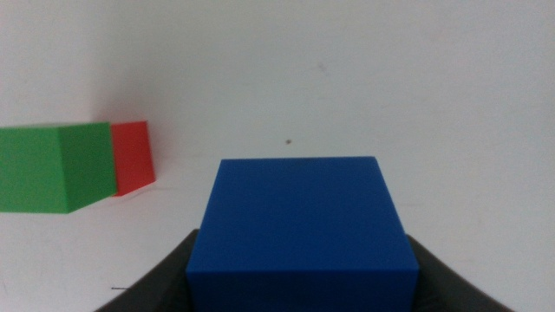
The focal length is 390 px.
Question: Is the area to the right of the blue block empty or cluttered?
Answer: The area to the right of the blue block is empty.

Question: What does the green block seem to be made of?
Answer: It seems to be made of a smooth, solid material, such as plastic or painted wood.

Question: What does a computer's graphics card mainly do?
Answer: It produces the images that are shown on the screen.

Question: The cube @ column 303, row 227 is how far from the camera? (Unit: centimeters) Round it. Spell it out.
Answer: ten centimetres

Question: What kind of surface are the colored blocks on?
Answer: A plain, pale surface

